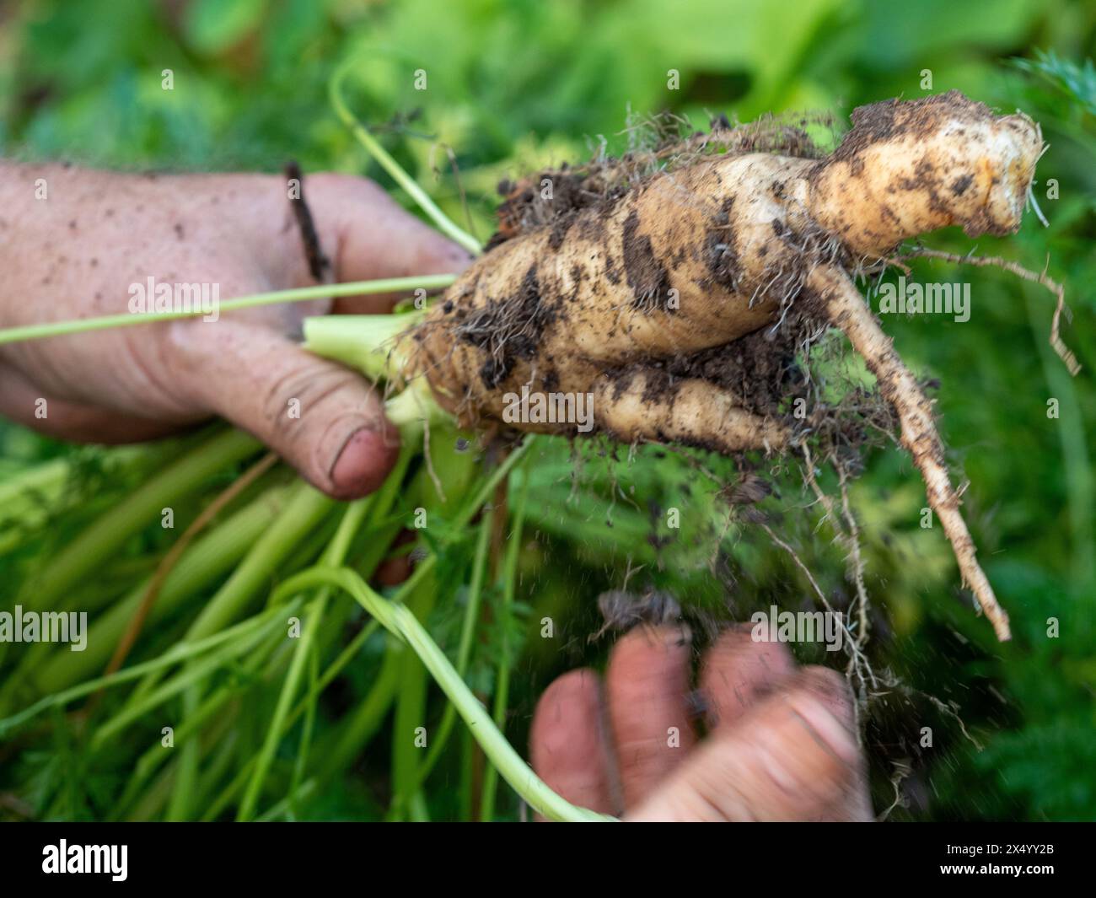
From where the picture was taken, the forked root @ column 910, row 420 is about 37.0 cm away.
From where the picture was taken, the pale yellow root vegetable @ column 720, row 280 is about 39.1 cm away.
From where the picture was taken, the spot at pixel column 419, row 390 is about 47.0 cm away.
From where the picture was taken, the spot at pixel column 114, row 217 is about 49.5 cm away.
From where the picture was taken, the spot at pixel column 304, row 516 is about 50.3 cm away.
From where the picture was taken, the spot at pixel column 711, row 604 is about 41.9 cm away.
